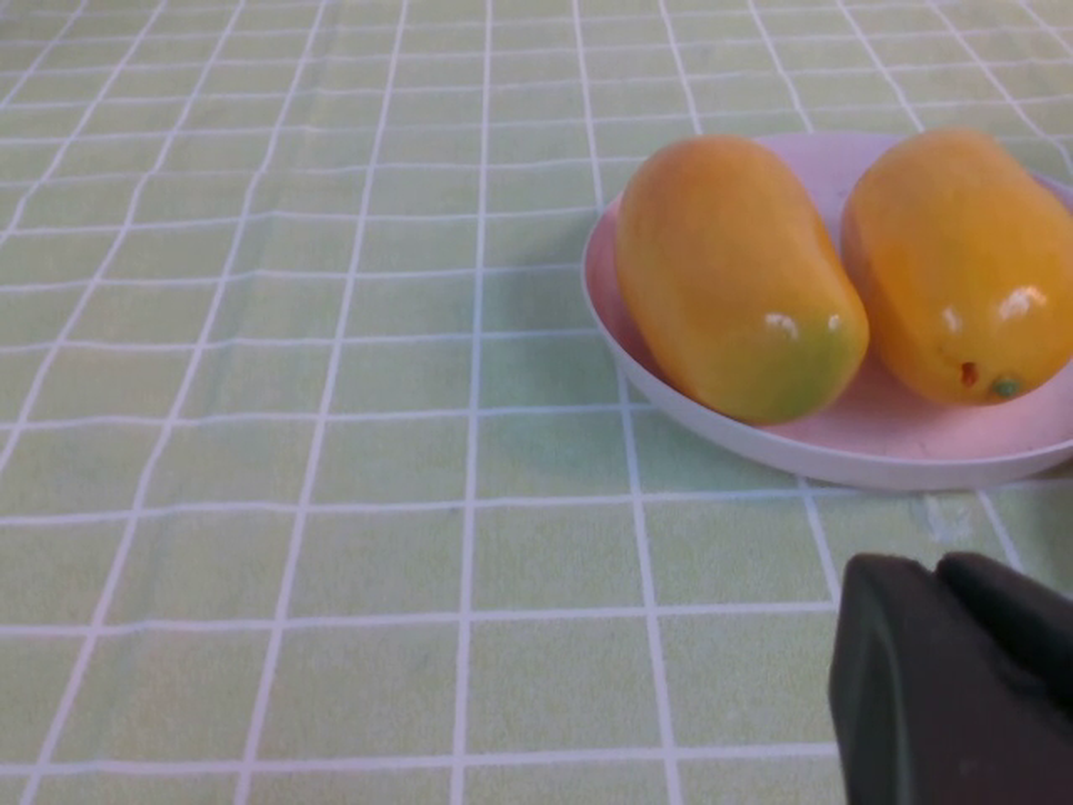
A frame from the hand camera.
**Q: distance between the mango at pixel (x=740, y=297) and the pale pink plate at pixel (x=881, y=436)? Round it. Reply in plain English.**
I get 7 cm.

**Tell me the width of the mango at pixel (x=740, y=297) in the real world. Round it. Reply in plain English.**
6 cm, roughly.

**camera to the pale pink plate distance pls
Round it. Reply in plain English.**
It's 30 cm away.

